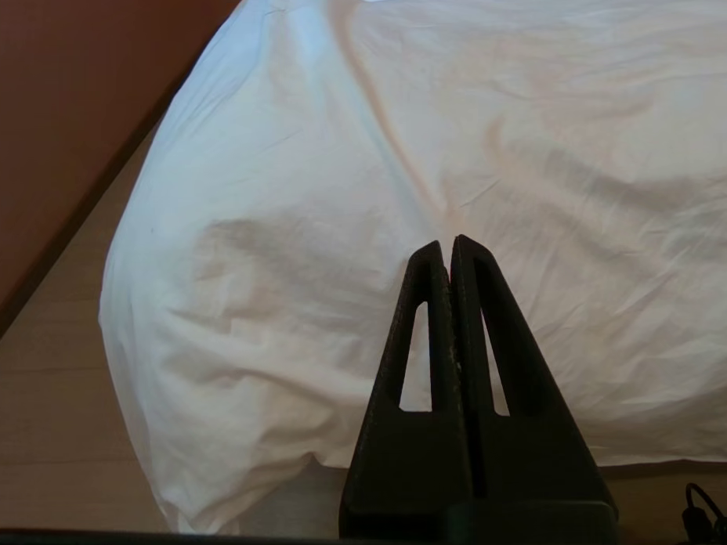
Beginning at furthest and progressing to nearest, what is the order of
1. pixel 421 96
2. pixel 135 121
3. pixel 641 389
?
pixel 135 121, pixel 421 96, pixel 641 389

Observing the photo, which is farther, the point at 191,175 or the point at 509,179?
the point at 191,175

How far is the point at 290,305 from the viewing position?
38.3 centimetres

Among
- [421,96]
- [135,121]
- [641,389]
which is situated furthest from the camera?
[135,121]

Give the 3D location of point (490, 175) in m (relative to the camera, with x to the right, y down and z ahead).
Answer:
(0.090, -0.068, 0.349)

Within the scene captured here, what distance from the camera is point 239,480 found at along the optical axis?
35.9cm

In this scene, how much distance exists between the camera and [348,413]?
37.7 centimetres

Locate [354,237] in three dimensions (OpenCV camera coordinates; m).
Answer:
(-0.004, -0.024, 0.355)

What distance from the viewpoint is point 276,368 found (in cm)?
37.2

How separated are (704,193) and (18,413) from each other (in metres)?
1.13

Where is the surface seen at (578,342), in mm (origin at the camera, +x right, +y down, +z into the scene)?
(149, 48, 340)

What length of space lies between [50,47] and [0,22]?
0.468ft

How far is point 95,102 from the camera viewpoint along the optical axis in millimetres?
1489

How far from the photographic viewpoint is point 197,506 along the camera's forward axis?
0.37 meters

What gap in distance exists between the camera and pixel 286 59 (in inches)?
18.01

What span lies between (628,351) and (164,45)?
1953 mm

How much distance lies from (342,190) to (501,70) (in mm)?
182

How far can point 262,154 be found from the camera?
394mm

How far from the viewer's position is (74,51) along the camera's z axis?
4.640 feet

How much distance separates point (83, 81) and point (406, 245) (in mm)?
1438

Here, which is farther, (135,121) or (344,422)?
(135,121)

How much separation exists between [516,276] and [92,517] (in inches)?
32.03
